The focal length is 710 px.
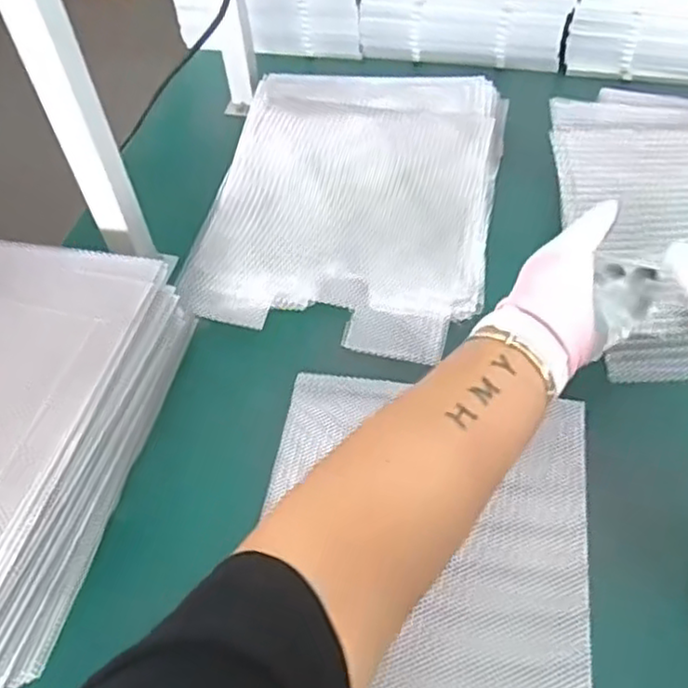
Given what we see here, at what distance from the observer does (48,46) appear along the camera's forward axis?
525mm

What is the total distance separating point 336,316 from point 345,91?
0.297 meters

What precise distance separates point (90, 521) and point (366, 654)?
0.289 meters

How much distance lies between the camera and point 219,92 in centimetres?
89.0

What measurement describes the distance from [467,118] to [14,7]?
456mm

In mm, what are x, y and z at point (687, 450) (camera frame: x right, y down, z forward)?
(280, 87, 579)

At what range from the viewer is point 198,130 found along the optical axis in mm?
888

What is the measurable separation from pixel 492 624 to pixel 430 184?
418 millimetres

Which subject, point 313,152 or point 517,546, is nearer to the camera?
point 517,546

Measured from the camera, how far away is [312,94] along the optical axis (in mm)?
818

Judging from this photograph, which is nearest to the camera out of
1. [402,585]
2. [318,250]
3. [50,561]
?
[402,585]

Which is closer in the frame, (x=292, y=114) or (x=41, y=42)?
(x=41, y=42)

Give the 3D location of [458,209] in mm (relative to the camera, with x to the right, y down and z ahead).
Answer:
(112, -132, 695)

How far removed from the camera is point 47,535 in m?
0.489

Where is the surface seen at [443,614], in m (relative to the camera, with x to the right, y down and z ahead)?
(0.070, 0.192, 0.503)

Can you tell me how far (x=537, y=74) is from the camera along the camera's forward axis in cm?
91.5

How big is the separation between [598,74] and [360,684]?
0.804m

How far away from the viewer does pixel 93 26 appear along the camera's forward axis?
1.667 meters

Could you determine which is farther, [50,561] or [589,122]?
[589,122]

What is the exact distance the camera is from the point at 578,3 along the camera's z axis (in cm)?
82.2

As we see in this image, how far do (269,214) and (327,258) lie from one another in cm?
8.1

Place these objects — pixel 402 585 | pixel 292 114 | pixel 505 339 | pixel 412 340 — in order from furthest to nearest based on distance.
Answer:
pixel 292 114, pixel 412 340, pixel 505 339, pixel 402 585

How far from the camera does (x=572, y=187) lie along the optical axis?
2.306ft
